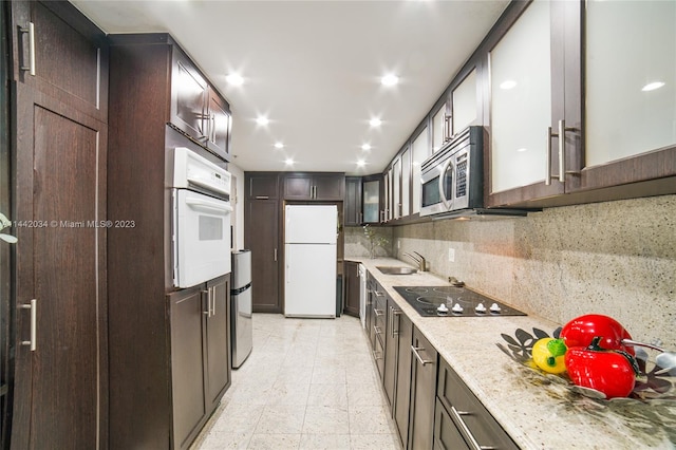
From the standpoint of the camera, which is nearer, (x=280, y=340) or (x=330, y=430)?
(x=330, y=430)

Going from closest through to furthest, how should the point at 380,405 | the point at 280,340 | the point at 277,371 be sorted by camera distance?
the point at 380,405, the point at 277,371, the point at 280,340

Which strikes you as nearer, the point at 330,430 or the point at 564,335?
the point at 564,335

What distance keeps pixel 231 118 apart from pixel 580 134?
231 centimetres

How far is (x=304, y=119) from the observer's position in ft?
8.20

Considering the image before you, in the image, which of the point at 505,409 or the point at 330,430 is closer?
the point at 505,409

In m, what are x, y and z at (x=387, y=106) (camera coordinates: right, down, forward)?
(0.39, -0.95, 2.21)

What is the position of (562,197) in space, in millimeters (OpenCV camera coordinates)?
(792, -99, 978)

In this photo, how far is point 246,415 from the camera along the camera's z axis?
2059 millimetres

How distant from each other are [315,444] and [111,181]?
2.00m

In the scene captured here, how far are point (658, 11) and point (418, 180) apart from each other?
183 cm

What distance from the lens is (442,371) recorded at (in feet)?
3.47

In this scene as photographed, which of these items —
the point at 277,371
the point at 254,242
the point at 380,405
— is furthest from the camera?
the point at 254,242

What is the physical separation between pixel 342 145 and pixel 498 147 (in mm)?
2126

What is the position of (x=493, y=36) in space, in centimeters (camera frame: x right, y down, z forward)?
(74, -90, 132)

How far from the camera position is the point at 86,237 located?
138 cm

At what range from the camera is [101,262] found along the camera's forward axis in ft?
4.80

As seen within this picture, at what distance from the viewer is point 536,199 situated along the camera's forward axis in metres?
1.03

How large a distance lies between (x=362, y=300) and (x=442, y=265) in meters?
1.39

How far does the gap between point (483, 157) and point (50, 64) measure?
6.61 ft

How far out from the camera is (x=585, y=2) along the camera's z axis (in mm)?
809

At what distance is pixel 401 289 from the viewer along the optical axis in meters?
2.03

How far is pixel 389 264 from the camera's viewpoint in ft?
12.3
